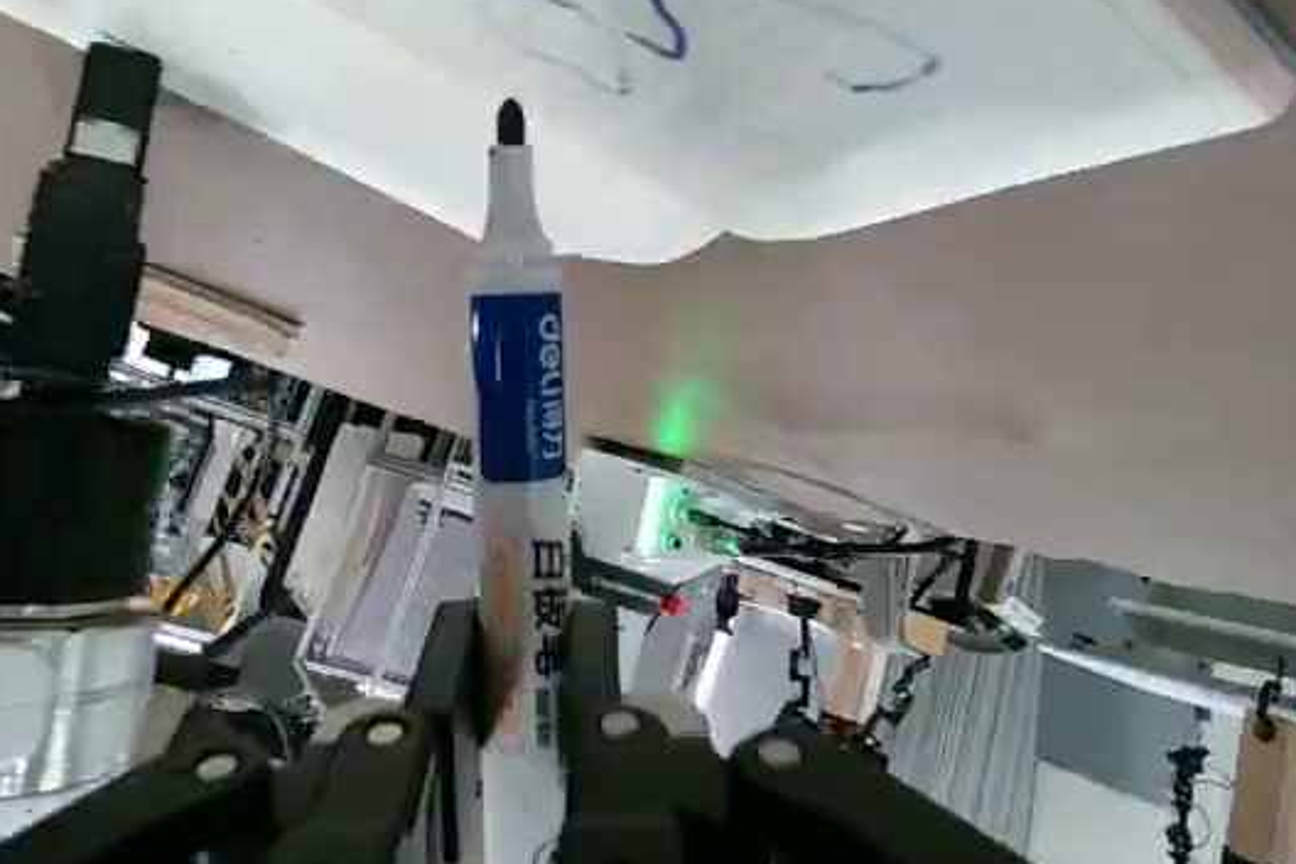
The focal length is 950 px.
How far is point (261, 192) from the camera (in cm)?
43.8
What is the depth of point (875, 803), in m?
0.09
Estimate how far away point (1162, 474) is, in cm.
42.0
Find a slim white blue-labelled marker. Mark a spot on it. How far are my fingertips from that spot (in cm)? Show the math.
Where the fingertips would meet: pixel (532, 639), depth ≈ 15.6 cm
Slim white blue-labelled marker: pixel (519, 325), depth ≈ 13.2 cm
Ahead = object depth − fingertip depth = 13.2 − 15.6 = -2.4 cm
Right of the fingertips ≈ -0.1 cm
Down from the fingertips ≈ -5.2 cm
Total distance = √(ahead² + right² + down²) = √((-2.4)² + (-0.1)² + (-5.2)²) = 5.7 cm
